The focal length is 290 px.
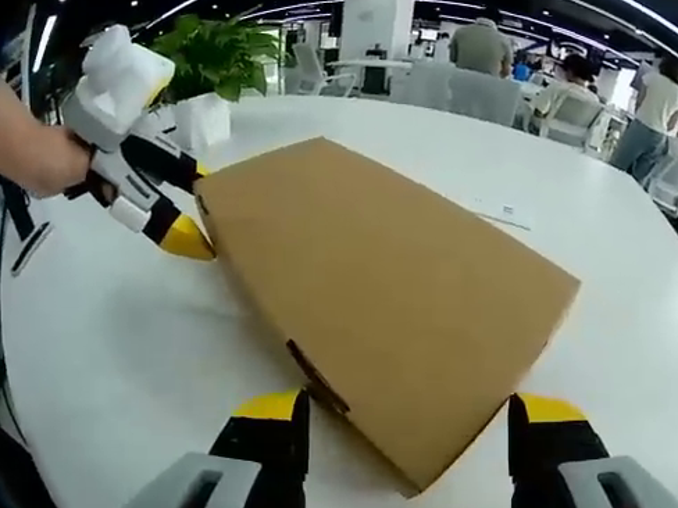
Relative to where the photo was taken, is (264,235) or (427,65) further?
(427,65)

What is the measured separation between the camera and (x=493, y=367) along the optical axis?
10.4 cm

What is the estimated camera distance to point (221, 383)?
0.660ft

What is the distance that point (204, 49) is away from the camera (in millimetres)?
460

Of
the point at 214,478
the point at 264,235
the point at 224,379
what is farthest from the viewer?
the point at 224,379

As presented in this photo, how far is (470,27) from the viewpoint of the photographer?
1.745 m

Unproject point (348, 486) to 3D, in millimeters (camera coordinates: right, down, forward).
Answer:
(-2, 144, 141)

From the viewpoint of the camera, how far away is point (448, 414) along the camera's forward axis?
9.4 cm

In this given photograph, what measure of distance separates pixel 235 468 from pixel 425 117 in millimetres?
869

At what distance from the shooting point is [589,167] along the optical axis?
555 millimetres

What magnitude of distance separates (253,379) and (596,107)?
247.6 cm

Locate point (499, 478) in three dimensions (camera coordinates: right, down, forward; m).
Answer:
(0.097, 0.149, 0.128)

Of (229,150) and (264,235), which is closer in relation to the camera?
(264,235)

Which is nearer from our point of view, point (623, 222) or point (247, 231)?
point (247, 231)

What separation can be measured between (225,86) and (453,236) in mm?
603

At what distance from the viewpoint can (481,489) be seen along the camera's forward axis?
0.126 meters

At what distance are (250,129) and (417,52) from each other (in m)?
5.602

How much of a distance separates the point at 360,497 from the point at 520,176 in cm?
55.1

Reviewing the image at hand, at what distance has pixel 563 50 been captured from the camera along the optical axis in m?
1.782

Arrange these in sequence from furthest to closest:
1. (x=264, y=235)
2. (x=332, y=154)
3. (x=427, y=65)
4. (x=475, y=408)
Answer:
(x=427, y=65)
(x=332, y=154)
(x=264, y=235)
(x=475, y=408)

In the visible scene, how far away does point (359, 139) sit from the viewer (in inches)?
22.92

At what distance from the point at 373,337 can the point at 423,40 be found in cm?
650.2

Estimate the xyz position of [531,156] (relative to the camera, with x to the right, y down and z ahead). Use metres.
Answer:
(0.444, -0.243, 0.558)
